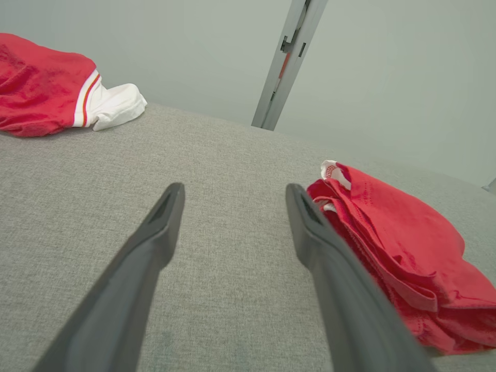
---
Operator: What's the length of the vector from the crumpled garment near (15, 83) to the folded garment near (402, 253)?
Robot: Around 16.3 inches
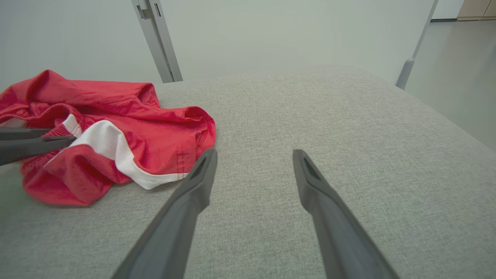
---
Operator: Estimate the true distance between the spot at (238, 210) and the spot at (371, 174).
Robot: Around 5.4 inches
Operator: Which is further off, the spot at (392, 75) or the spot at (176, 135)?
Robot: The spot at (392, 75)
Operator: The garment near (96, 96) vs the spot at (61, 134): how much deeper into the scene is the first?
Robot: Around 1.7 inches
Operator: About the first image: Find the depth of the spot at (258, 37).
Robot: Around 24.4 inches
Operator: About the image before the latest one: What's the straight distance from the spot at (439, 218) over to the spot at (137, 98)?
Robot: Around 15.1 inches
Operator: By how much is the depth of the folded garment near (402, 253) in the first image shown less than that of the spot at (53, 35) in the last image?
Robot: 14.8 inches
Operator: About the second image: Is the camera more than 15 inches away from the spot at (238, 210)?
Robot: No
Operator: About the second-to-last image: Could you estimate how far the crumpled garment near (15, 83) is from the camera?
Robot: Around 9.9 inches
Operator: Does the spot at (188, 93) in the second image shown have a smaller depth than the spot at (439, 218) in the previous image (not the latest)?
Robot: No
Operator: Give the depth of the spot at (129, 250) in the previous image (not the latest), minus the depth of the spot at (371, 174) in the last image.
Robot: -4.8 inches
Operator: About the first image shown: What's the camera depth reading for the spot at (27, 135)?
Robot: Around 9.5 inches
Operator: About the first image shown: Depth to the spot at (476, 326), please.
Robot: Around 7.4 inches
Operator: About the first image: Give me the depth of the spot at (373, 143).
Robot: Around 33.9 inches
